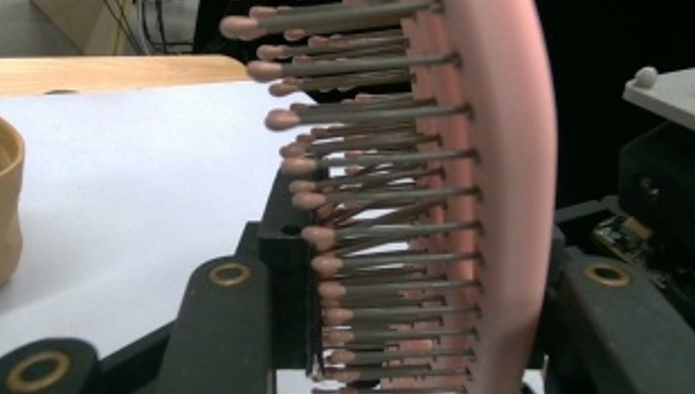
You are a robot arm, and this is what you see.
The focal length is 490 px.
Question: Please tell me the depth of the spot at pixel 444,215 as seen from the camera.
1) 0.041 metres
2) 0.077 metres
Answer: 2) 0.077 metres

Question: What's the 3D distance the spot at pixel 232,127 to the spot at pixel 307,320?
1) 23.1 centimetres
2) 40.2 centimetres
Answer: 2) 40.2 centimetres

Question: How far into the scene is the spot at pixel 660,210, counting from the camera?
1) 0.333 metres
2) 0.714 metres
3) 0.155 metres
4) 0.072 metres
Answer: 3) 0.155 metres

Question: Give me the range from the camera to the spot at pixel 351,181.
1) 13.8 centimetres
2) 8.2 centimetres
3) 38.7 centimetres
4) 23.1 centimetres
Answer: 2) 8.2 centimetres

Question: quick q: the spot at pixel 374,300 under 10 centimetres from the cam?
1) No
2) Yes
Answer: 2) Yes

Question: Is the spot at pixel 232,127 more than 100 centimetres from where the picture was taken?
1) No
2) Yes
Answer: 1) No

